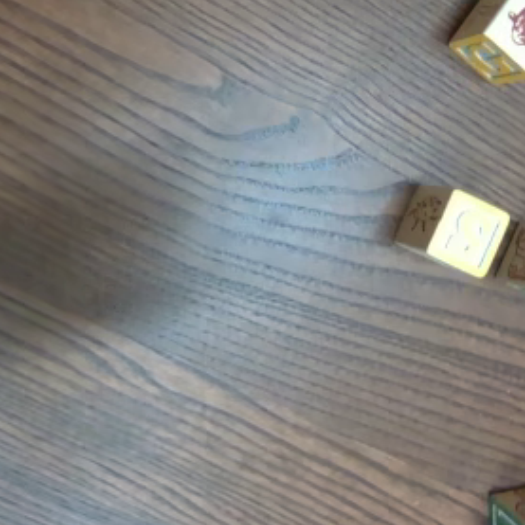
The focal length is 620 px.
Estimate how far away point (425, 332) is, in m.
0.297
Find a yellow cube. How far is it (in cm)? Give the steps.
Pixel: (453, 228)
Opposite edges: (408, 209), (499, 246)
Apparent span = √((499 - 408)² + (246 - 209)²) = 98 px
True span ≈ 4.1 cm
Depth = focal length × true span / apparent span = 620 × 4.1 / 98 = 25.9 cm
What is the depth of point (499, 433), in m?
0.309
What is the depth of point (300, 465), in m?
0.290
